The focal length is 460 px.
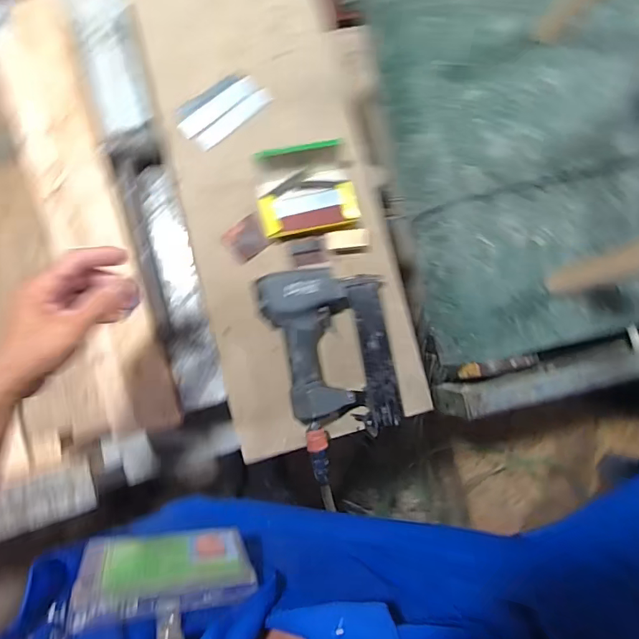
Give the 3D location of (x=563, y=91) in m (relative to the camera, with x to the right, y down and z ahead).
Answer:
(0.451, -0.421, 0.855)

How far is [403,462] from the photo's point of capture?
143.8 centimetres

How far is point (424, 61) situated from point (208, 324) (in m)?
0.632

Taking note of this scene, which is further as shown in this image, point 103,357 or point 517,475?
point 517,475

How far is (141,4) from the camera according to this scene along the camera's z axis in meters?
0.665

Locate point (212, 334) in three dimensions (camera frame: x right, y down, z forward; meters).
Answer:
(-0.151, 0.021, 0.649)

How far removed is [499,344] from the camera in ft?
2.751

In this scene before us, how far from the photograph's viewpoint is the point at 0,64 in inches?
23.94

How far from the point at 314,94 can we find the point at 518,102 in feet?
1.391

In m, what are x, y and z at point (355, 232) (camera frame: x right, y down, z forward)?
(0.050, -0.121, 0.644)

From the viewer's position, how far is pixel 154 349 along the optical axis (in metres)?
0.643

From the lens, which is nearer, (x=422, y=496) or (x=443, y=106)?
(x=443, y=106)

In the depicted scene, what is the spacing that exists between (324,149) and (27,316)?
41.8cm

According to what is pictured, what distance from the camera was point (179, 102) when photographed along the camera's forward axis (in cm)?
65.6

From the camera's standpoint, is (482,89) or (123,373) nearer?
(123,373)

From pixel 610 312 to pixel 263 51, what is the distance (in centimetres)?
75.6

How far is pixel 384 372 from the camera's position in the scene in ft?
2.051

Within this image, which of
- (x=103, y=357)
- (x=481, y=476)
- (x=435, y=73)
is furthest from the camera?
(x=481, y=476)

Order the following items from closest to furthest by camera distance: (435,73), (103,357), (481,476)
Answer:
1. (103,357)
2. (435,73)
3. (481,476)

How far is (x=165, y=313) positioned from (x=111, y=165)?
21.0cm

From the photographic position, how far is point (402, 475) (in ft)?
4.720

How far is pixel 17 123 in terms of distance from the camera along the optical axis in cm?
62.1

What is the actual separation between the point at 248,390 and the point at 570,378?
0.606m
